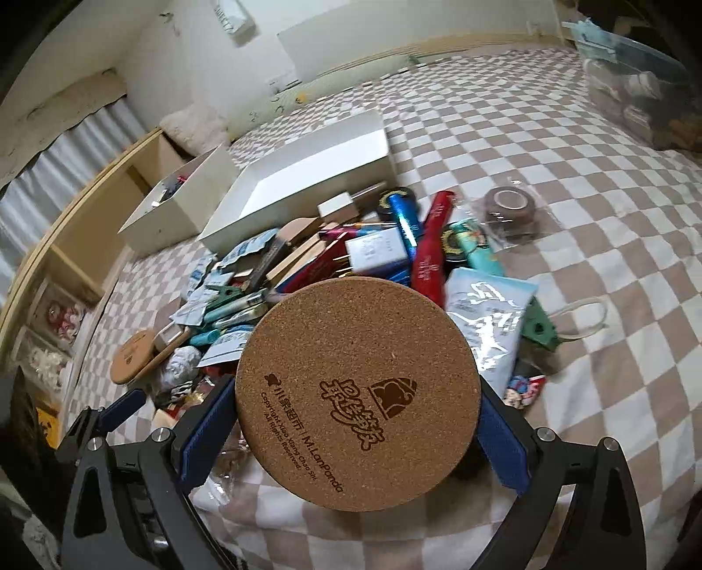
Who's farther from the camera here, the surface at x=502, y=153 or the cork coaster near x=358, y=393?
=> Of the surface at x=502, y=153 and the cork coaster near x=358, y=393, the one sitting further away is the surface at x=502, y=153.
Could you estimate how far the surface at x=403, y=491 is from the camera (inches)?
=> The estimated depth of the surface at x=403, y=491 from the camera is 3.3 inches.
Next, the distance between the cork coaster near x=358, y=393 and the surface at x=304, y=172. In inches, please.
=> The 3D distance between the cork coaster near x=358, y=393 and the surface at x=304, y=172 comes to 18.9 inches.
depth of the surface at x=202, y=144 relative to the surface at x=386, y=265, how much more
In inches, please.
=> Taking the surface at x=386, y=265 as the reference, the surface at x=202, y=144 is farther away by 25.7 inches.
please estimate depth for the surface at x=304, y=172
In inches, please.
=> From the viewpoint of this photo, the surface at x=304, y=172 is 18.5 inches away.
How far away does the surface at x=137, y=233 sit from the point where this was shot (inches)?
=> Along the camera's viewing axis, the surface at x=137, y=233 is 20.9 inches out.
camera to the surface at x=278, y=461 distance pls
In inches, please.
=> The range from the camera to the surface at x=278, y=461 is 3.6 inches.
